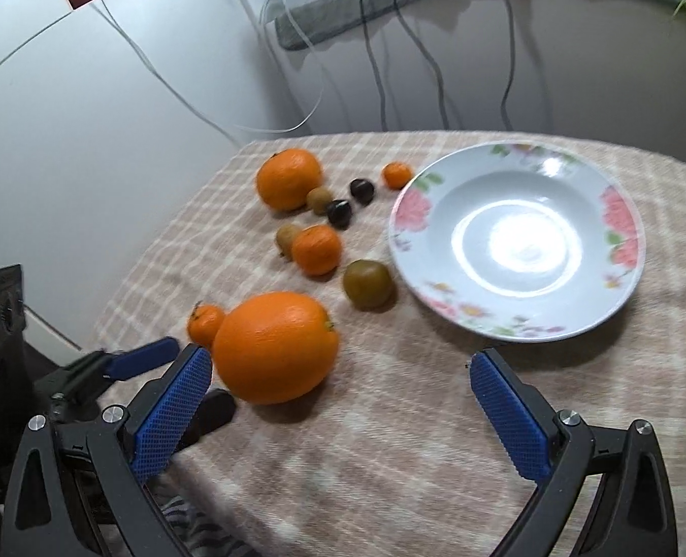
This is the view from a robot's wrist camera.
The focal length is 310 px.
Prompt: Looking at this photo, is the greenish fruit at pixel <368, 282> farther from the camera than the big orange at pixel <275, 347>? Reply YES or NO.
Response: YES.

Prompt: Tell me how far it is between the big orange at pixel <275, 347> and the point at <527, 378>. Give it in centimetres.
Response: Measured point to point, the big orange at pixel <275, 347> and the point at <527, 378> are 13.6 centimetres apart.

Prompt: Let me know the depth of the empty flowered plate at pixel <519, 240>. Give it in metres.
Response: The range from the camera to the empty flowered plate at pixel <519, 240> is 0.196 metres.

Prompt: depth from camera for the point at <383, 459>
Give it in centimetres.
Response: Measured from the camera, the point at <383, 459> is 14.7 centimetres away.

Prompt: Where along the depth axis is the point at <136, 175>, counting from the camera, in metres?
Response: From the viewpoint of this photo, the point at <136, 175> is 0.371 metres away.

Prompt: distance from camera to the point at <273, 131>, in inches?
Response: Along the camera's viewing axis, the point at <273, 131> is 22.7 inches out.

